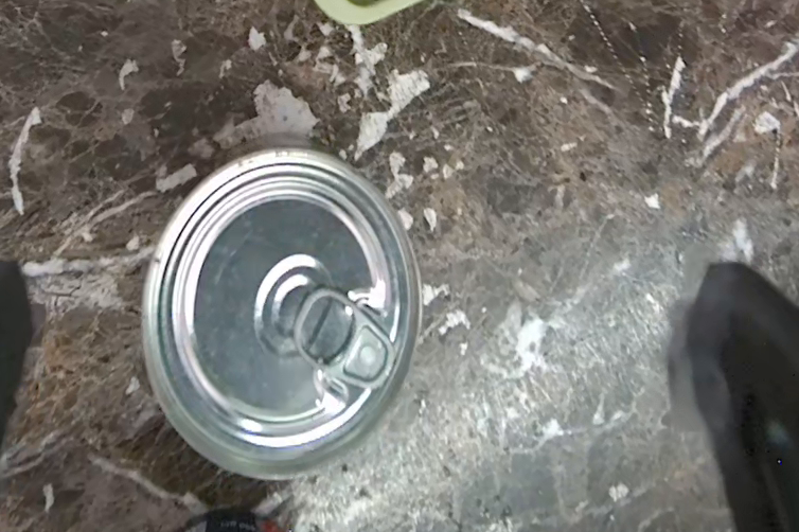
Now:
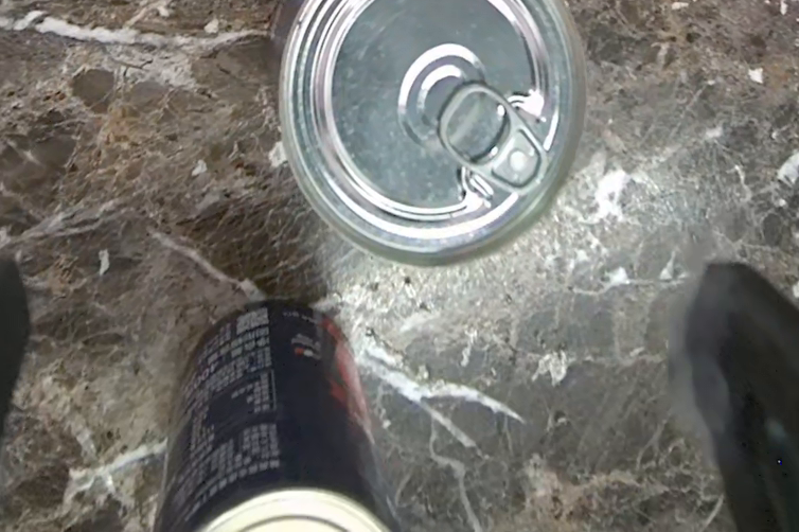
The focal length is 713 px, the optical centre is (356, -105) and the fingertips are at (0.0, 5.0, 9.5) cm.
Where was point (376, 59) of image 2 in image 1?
[231, 281]
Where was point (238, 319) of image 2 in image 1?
out of view
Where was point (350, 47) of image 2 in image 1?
[206, 274]
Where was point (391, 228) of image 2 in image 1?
[258, 440]
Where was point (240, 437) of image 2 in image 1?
out of view
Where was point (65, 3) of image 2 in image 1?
out of view
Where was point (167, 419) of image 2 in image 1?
out of view
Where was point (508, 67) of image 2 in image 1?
[350, 267]
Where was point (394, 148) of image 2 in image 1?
[254, 362]
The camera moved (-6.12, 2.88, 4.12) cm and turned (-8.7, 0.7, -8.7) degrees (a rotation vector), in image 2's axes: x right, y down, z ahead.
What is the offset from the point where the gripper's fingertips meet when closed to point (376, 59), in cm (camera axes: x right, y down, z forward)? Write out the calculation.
In image 1: (231, 281)
Lens distortion: small
Corrected for the turn = (231, 281) rotated by (8.7, -0.7, 8.7) degrees = (185, 130)
Parallax in x = 185 - 376 = -191 px
Pixels from centre = 185 - 356 = -171 px
Depth = (focal length * move right - pixels from centre * move ahead) / parallax = (713 * (-6.12) - (-171) * 4.12) / (-191) = (-4363.56 - (-704.52)) / (-191) = -3659.04 / (-191) = 19.2 cm
Right of the camera ~ 0.5 cm
Down from the camera ~ 4.2 cm
From the fingertips = (right, down, depth) - fingertips = (0.5, 4.2, 19.2) - (0.0, 5.0, 9.5) = (0.5, -0.8, 9.7) cm
Between the fingers? no
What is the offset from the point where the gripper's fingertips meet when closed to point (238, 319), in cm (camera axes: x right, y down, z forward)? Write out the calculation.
In image 1: out of view, so can't triangulate
Estimated depth ~ 27.3 cm
Right of the camera ~ -4.5 cm
Down from the camera ~ 15.2 cm
From the fingertips = (right, down, depth) - fingertips = (-4.5, 15.2, 27.3) - (0.0, 5.0, 9.5) = (-4.5, 10.2, 17.8) cm
Between the fingers? no
